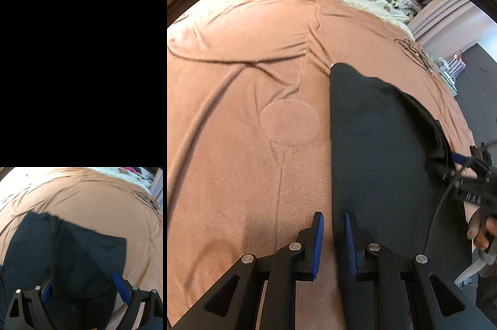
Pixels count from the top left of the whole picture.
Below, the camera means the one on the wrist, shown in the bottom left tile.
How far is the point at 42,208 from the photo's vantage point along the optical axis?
11.76 inches

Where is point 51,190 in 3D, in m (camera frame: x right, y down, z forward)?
(-0.225, -0.424, 0.424)

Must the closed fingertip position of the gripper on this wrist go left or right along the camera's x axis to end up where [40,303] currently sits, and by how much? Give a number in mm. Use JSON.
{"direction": "left", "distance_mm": 46}

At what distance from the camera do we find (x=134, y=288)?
0.06 metres

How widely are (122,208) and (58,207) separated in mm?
262

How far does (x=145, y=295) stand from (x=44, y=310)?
9.9 cm

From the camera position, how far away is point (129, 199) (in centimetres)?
26.7

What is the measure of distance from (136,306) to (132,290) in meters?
0.02

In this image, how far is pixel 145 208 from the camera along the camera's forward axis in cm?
25.6

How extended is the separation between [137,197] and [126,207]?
0.764 feet

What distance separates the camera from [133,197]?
0.29 metres

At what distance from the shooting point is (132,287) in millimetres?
64

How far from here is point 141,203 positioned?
0.900 feet

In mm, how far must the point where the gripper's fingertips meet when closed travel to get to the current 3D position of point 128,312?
95

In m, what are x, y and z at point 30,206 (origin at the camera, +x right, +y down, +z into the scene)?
(-0.279, -0.231, 0.317)

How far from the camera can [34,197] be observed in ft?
1.21

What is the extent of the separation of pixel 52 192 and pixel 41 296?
56.5 centimetres

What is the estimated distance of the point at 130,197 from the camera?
28.4 cm

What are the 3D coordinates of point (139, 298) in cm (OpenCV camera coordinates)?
(5.2, 4.6, 4.6)

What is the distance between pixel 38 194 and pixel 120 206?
522 mm
